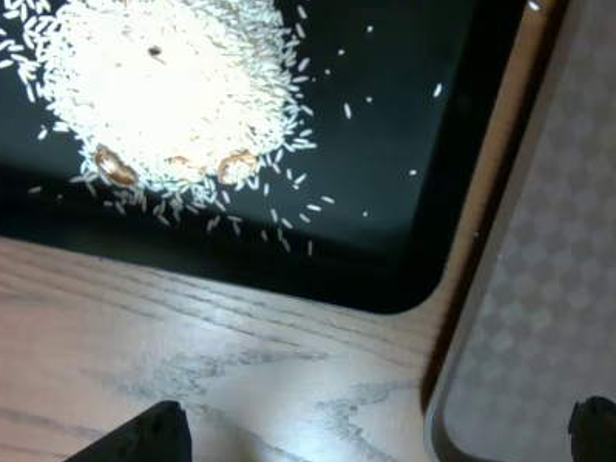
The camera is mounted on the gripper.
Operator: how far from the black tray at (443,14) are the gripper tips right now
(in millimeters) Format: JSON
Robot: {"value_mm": 203}
